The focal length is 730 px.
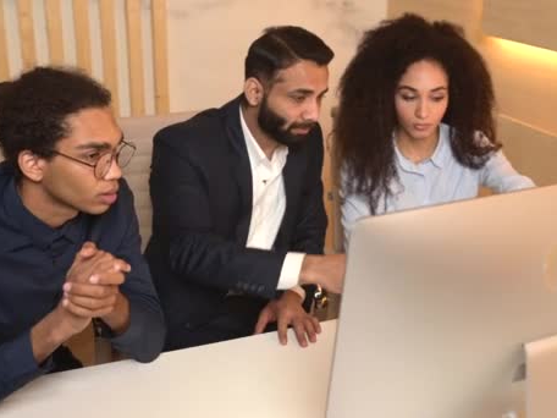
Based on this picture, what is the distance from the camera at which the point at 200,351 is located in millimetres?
1303

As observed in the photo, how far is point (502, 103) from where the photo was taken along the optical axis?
2.40 meters

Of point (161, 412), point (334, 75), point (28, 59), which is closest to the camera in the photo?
point (161, 412)

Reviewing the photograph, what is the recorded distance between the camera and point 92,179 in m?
1.31

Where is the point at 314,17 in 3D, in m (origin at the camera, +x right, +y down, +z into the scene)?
(0.15, -0.80, 3.08)

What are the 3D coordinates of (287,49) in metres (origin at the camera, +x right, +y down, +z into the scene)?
(0.02, -0.36, 1.65)

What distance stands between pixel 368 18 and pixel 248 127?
1654 millimetres

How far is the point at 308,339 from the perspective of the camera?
137 centimetres

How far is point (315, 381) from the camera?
1253 millimetres

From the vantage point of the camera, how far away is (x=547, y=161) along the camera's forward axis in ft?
7.17

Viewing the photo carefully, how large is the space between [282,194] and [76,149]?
0.62 m

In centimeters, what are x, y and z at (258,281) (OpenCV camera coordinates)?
(-4, 15, 148)

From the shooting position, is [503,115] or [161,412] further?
[503,115]

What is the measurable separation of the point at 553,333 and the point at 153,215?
1.02 metres

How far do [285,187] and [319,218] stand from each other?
7.3 inches

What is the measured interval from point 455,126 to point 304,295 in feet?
1.92

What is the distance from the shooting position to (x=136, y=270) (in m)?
1.42

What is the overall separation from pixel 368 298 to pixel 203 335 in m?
1.02

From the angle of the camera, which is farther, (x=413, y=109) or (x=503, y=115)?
(x=503, y=115)

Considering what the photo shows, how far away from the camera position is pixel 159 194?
1.61m

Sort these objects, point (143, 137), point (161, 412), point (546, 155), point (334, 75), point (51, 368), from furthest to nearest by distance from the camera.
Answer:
point (334, 75) > point (546, 155) > point (143, 137) > point (51, 368) > point (161, 412)

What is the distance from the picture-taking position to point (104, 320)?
1.27 m
